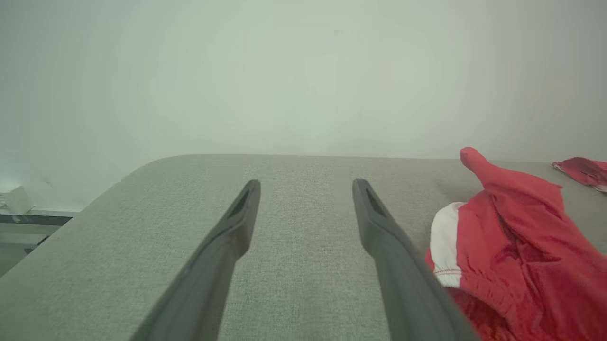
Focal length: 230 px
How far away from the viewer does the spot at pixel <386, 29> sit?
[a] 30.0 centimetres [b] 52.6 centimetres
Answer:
[b] 52.6 centimetres
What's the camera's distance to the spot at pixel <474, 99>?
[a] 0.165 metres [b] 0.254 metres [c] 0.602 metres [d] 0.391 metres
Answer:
[c] 0.602 metres
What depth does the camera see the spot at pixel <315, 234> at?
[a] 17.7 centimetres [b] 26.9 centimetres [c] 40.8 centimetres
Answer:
[b] 26.9 centimetres
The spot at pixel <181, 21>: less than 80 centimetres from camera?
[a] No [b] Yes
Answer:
[b] Yes
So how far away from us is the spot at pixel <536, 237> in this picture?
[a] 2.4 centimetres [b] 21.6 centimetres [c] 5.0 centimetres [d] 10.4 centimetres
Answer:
[b] 21.6 centimetres
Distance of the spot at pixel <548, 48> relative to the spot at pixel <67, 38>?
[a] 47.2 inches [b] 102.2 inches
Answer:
[a] 47.2 inches
